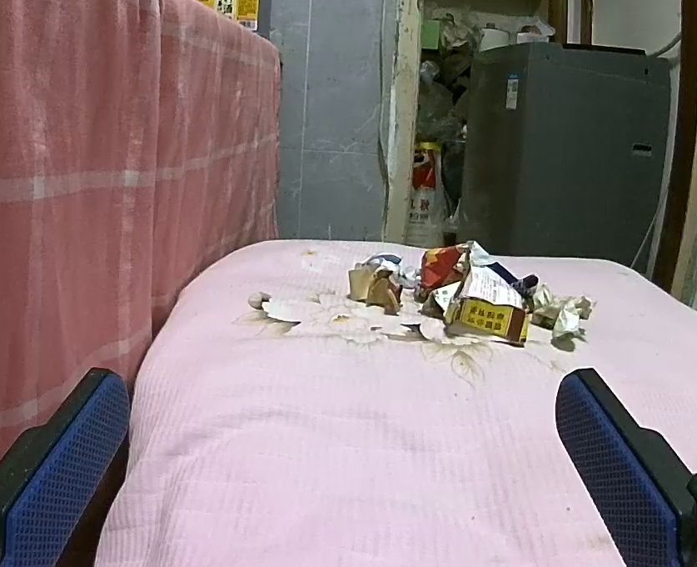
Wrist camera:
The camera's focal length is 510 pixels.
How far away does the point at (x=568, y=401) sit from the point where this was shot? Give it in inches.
~4.2 inches
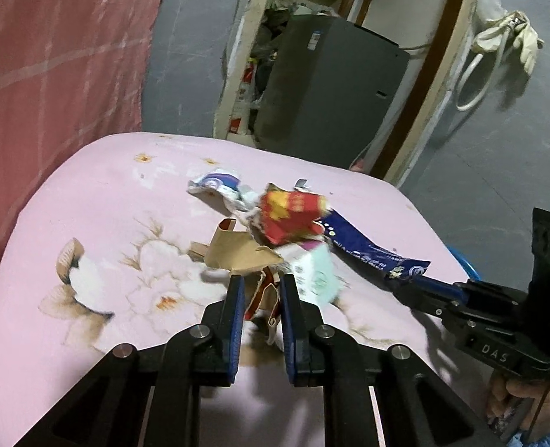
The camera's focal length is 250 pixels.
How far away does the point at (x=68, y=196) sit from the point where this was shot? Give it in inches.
~5.7 inches
